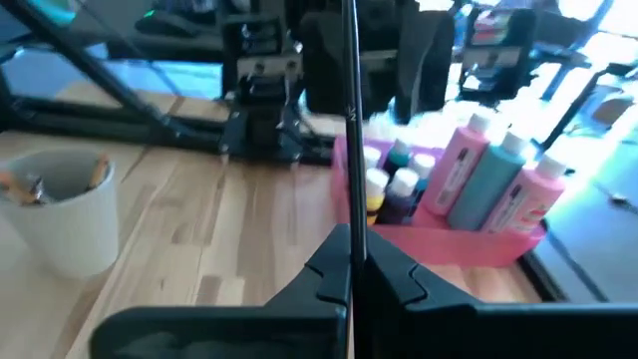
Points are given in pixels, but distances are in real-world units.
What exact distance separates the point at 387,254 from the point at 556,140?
3610 mm

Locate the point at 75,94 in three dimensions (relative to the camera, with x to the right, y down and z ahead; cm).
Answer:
(-43.1, -14.7, 55.0)

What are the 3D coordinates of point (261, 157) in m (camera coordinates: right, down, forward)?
(-0.098, -0.035, 0.494)

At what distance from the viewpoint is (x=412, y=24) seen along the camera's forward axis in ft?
0.569

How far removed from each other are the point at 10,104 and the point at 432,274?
1.958 feet

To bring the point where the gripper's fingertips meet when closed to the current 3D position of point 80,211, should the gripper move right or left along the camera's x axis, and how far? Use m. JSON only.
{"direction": "left", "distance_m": 0.208}

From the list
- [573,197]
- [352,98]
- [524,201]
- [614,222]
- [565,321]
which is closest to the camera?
[565,321]

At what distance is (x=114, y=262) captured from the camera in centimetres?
32.9

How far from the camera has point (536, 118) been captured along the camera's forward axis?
333.4 cm

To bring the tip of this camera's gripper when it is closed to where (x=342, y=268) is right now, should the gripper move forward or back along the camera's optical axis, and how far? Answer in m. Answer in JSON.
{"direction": "back", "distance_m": 0.038}

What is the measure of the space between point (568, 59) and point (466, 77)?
8.372 feet

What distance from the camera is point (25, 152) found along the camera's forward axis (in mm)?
427

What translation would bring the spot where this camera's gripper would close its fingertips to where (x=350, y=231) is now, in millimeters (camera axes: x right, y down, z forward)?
(-4, -4, -21)

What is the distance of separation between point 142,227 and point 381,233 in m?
0.274

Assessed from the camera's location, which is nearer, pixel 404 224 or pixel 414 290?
pixel 414 290

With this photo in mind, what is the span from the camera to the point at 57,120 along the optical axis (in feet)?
1.546

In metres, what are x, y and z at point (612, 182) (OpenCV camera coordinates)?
(2.297, 0.025, 2.570)

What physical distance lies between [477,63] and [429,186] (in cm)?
29.4

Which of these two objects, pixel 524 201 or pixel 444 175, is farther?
pixel 444 175

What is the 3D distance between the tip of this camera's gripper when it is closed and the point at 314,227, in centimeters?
31.8

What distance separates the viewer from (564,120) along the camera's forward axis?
264.4cm

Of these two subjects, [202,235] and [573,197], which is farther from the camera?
[573,197]

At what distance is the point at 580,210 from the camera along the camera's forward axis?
2.166m

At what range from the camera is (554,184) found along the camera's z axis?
351 mm

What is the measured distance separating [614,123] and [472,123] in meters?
4.382

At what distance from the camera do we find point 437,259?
40.5 centimetres

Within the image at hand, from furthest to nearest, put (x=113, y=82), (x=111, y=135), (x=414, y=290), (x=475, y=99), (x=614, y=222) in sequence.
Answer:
(x=614, y=222)
(x=111, y=135)
(x=113, y=82)
(x=475, y=99)
(x=414, y=290)
